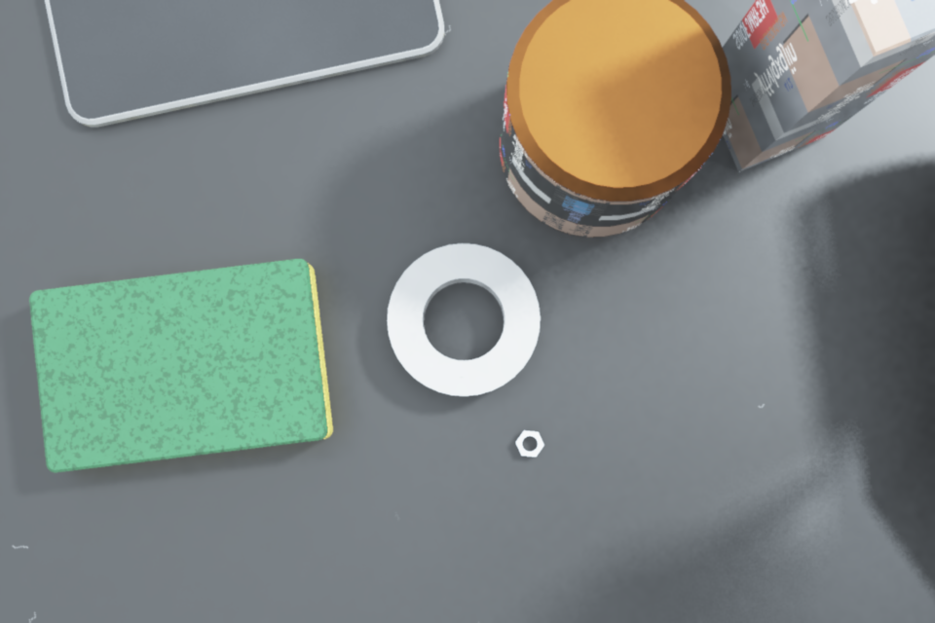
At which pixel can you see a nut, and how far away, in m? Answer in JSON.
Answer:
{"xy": [536, 450], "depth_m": 0.566}

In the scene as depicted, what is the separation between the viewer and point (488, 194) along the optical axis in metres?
0.578

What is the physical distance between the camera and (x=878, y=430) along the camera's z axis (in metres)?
0.572

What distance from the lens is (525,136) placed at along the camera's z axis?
470mm

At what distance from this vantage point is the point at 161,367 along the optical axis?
54.9 cm

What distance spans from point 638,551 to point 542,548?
38mm

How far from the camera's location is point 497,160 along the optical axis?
57.9cm

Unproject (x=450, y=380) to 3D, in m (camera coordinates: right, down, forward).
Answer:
(-0.007, 0.026, 0.554)

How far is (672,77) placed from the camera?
0.470 meters

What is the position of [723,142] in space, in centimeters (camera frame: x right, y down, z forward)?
(10.3, -6.8, 57.9)

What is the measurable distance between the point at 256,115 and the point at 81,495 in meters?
0.167

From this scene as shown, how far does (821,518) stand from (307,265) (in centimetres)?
22.5

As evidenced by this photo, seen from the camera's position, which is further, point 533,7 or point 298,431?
point 533,7

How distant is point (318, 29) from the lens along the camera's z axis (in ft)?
1.883

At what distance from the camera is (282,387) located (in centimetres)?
54.8

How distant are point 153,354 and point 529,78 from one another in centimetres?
18.6

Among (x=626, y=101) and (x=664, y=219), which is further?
(x=664, y=219)

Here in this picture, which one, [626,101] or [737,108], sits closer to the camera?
[626,101]
